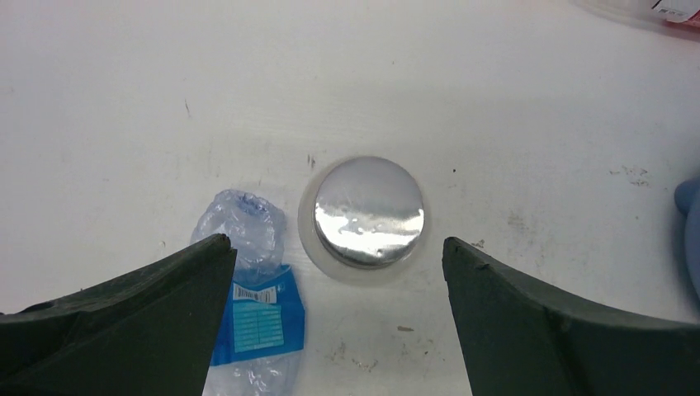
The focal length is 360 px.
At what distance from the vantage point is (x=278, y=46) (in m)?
0.321

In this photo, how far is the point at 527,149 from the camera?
12.30 inches

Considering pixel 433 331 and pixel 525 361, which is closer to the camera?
pixel 525 361

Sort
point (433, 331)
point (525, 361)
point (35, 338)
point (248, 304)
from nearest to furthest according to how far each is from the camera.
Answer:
point (35, 338)
point (525, 361)
point (248, 304)
point (433, 331)

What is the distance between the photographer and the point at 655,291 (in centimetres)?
29.3

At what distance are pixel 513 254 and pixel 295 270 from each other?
0.179 m

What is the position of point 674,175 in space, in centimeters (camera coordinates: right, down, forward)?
(29.0, -2.4, 31.3)

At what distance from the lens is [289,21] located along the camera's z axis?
32.7 centimetres

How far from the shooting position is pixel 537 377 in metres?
0.074

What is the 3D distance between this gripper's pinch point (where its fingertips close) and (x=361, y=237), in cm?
1.9

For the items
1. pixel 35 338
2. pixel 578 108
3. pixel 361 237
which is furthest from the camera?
pixel 578 108

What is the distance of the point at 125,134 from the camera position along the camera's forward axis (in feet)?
0.981

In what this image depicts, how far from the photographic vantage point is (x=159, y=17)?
12.65 inches

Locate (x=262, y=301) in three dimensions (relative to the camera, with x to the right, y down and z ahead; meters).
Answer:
(-0.061, 0.071, 0.254)

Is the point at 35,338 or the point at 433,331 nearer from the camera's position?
the point at 35,338

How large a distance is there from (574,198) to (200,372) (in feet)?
1.030

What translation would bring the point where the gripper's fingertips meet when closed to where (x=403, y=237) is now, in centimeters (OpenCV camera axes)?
(3.1, -0.1, 1.7)

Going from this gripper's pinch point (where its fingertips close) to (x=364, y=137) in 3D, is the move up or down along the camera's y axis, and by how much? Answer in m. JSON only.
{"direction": "up", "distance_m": 0.073}

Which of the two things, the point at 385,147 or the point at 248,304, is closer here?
the point at 248,304

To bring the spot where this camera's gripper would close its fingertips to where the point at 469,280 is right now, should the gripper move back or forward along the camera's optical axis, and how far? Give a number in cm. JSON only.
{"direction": "back", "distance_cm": 3.3}

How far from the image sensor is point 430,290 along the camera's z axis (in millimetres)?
285

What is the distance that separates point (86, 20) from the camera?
0.318 m

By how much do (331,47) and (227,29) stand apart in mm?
96

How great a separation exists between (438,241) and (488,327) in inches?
7.73

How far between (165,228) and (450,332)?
0.241 m

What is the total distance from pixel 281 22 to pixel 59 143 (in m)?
0.216

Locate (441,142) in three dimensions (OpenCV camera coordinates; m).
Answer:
(0.081, -0.052, 0.310)
